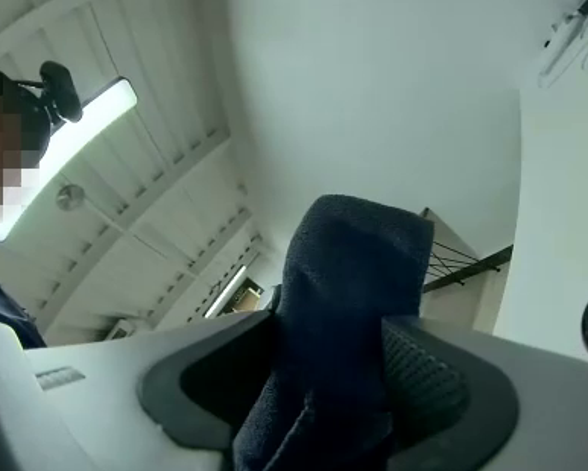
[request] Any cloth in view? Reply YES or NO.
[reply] YES
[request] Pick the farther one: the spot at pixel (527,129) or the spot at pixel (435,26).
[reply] spot at pixel (435,26)
